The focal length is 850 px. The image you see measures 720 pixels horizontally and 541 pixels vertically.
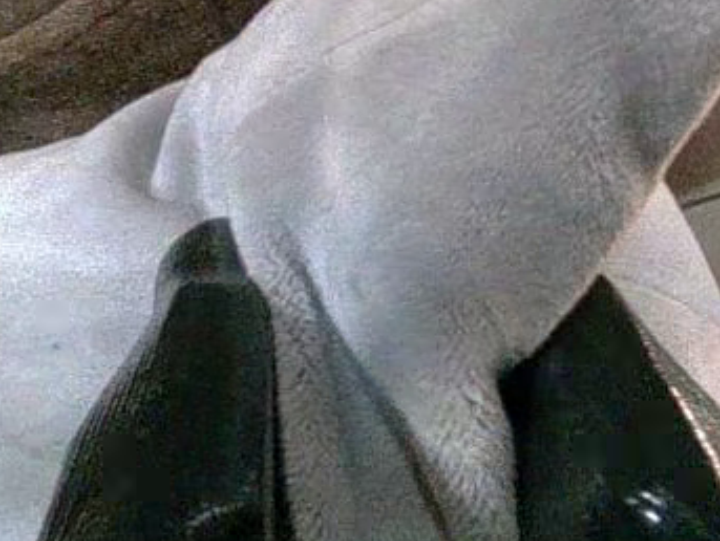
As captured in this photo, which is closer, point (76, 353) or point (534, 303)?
point (534, 303)

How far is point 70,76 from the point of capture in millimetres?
173

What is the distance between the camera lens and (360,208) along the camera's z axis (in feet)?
0.24

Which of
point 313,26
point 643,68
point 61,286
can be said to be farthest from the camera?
point 61,286

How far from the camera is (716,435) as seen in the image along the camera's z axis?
0.07m

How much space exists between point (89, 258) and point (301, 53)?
45mm

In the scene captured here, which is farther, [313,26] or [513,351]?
[313,26]

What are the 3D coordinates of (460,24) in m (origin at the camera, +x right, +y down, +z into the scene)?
(0.008, -0.020, 0.069)

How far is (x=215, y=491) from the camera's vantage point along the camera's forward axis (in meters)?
0.06

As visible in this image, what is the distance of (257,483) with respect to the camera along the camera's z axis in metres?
0.06

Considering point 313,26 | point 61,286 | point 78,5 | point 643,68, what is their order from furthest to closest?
1. point 78,5
2. point 61,286
3. point 313,26
4. point 643,68

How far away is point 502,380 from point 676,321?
0.03 metres

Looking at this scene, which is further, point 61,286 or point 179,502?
point 61,286

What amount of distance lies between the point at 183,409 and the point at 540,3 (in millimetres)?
42

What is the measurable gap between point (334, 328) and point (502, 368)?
0.01 m

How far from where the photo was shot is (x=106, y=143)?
130mm

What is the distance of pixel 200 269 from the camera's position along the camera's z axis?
7.9cm

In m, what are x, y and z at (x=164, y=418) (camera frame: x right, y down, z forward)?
(-0.015, 0.011, 0.066)

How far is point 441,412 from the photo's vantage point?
0.07 meters

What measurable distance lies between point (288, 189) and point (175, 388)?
0.073 feet

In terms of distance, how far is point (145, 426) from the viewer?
66mm

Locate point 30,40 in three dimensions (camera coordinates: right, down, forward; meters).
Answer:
(-0.067, -0.047, 0.165)
